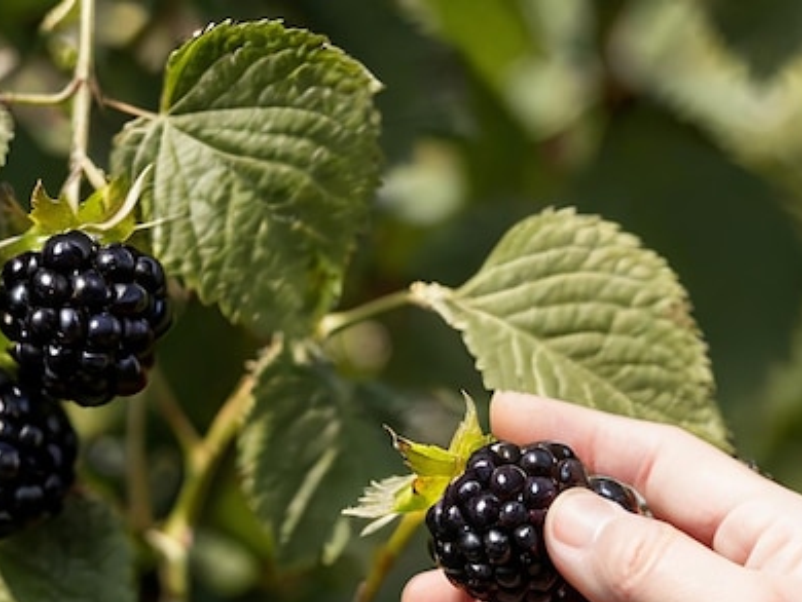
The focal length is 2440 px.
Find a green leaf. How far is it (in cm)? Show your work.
Position in the image: (585, 321)
Edges: (416, 284), (712, 383)
Size in the image = √((712 − 416)² + (383 − 284)²) = 312 px
Actual size ≈ 8.0 cm
Distance = focal length × actual size ÷ size in the image = 2440 × 8.0 ÷ 312 = 62.6 cm
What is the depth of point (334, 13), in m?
0.75
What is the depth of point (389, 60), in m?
0.76
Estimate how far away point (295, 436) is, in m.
0.62
